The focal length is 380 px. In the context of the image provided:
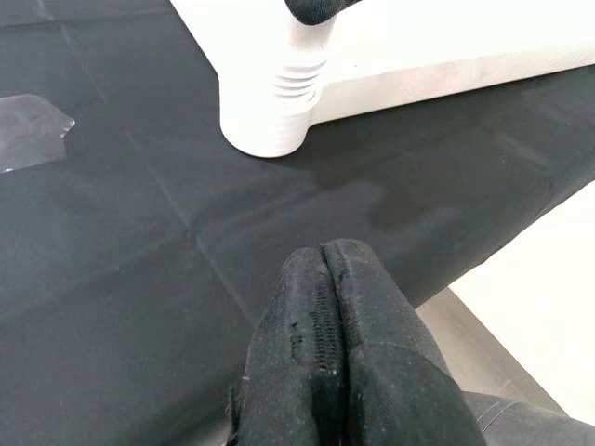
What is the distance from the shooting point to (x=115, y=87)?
22.0cm

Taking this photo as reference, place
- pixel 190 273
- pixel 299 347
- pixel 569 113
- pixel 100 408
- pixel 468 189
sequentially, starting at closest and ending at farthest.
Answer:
pixel 299 347
pixel 100 408
pixel 190 273
pixel 468 189
pixel 569 113

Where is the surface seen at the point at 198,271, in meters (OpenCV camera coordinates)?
(-0.046, 0.022, 0.172)

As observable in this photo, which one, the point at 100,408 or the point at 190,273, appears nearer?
the point at 100,408

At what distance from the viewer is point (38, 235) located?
16.2cm

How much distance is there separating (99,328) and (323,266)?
0.366ft

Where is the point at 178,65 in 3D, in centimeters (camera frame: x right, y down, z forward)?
(-7.8, -10.3, 24.5)

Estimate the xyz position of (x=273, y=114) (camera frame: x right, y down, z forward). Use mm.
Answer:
(-14, -58, 202)

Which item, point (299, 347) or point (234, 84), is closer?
point (299, 347)

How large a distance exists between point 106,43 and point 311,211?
171 mm

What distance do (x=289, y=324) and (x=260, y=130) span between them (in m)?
0.160

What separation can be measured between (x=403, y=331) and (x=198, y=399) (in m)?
0.115

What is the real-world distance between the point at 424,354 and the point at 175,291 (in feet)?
0.420

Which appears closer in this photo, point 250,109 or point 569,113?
point 250,109

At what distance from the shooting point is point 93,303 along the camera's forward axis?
0.502 feet

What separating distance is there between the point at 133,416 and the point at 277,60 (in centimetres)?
15.6

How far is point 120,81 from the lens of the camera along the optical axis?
22.4 centimetres

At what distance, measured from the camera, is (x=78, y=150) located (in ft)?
0.625

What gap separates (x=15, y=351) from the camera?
0.138 meters

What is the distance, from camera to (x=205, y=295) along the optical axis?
0.168 meters

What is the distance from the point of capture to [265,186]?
21.0 centimetres

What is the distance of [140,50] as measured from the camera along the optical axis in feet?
0.798

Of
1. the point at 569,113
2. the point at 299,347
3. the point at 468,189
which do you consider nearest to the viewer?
the point at 299,347
